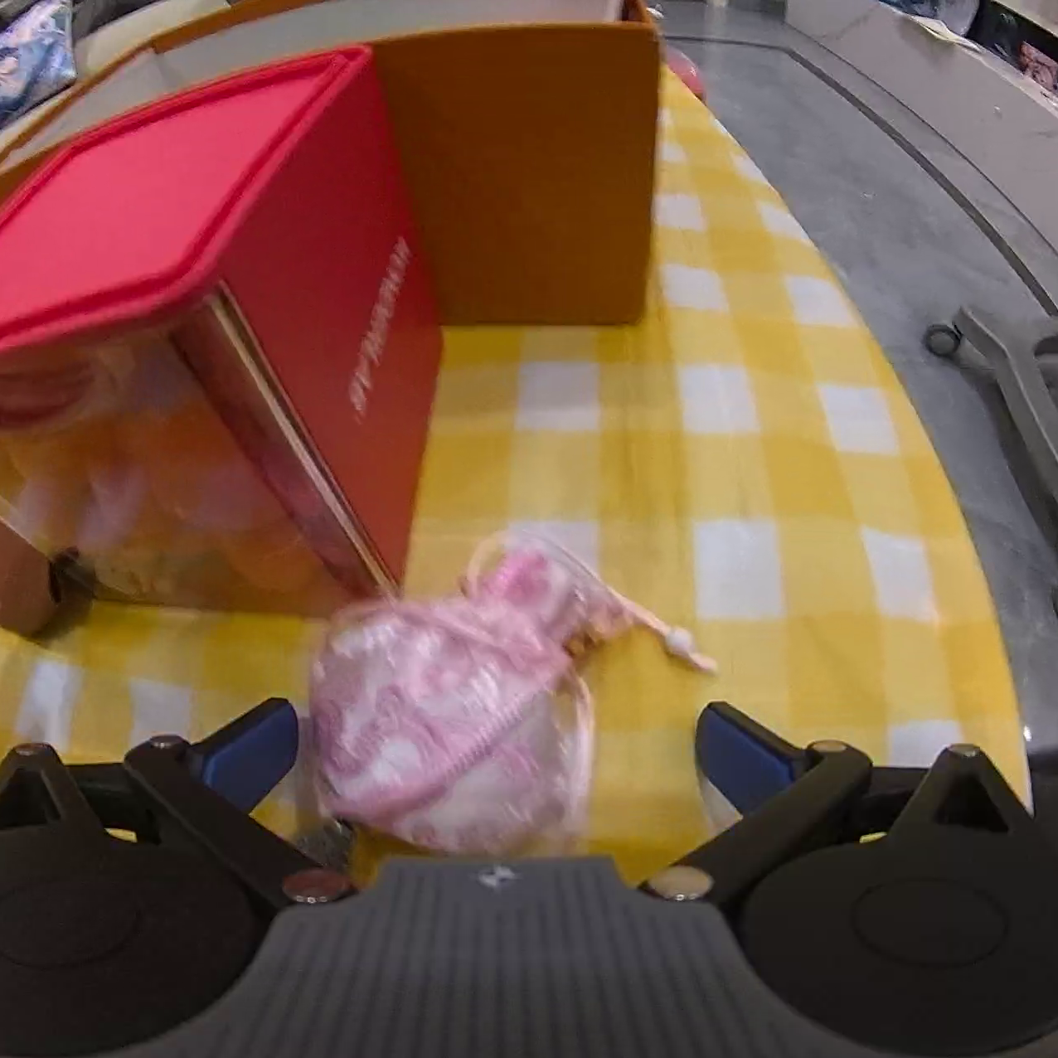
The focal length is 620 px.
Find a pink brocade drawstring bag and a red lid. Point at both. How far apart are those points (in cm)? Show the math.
Pink brocade drawstring bag: pixel (451, 743), depth ≈ 12.0 cm
Red lid: pixel (119, 230), depth ≈ 8.9 cm
Gap across the image ≈ 11.7 cm
Depth gap = 12.0 - 8.9 = 3.1 cm
Distance = √(gap across the image² + depth gap²) = √(11.7² + 3.1²) = 12.1 cm
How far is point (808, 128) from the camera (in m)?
1.029
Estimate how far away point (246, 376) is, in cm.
9.3
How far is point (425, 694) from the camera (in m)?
0.124
